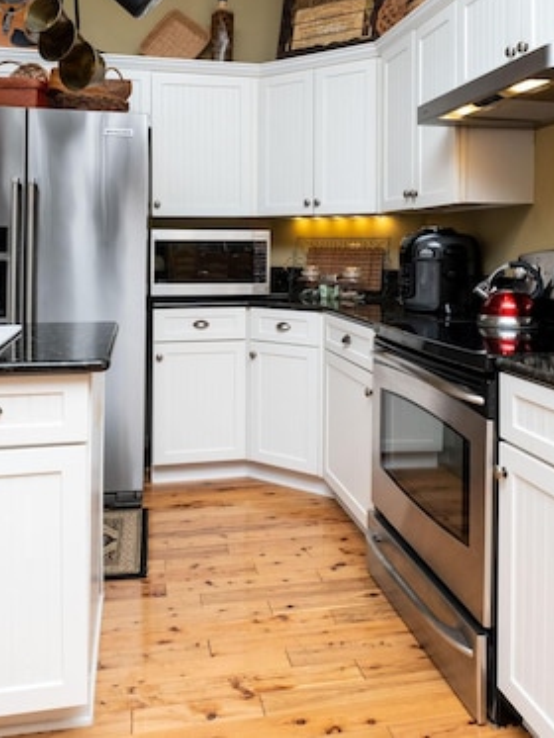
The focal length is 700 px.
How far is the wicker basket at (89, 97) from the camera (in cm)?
309.8
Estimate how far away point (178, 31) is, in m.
3.863
